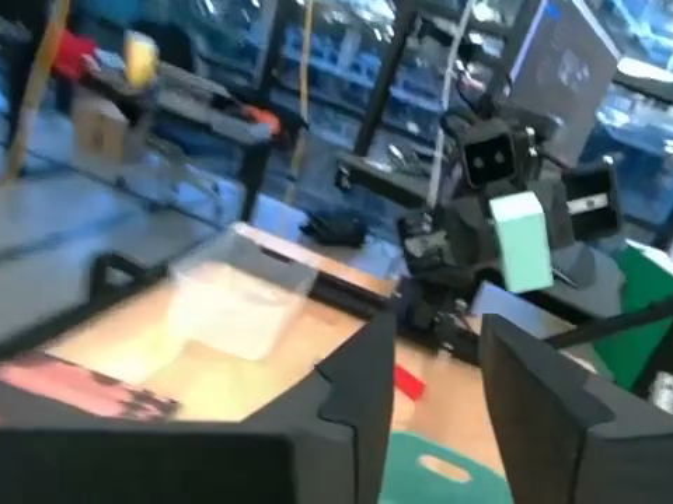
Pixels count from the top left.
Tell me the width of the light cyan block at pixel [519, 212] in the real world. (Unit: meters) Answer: Just about 0.035m.
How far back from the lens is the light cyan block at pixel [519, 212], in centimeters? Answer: I'd say 32.9cm.
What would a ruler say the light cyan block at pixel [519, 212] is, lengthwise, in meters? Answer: Roughly 0.073m at its longest.
